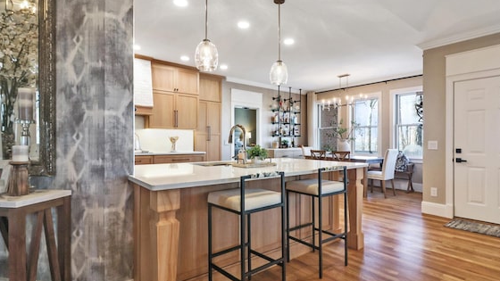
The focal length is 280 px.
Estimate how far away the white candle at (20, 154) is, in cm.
159.6
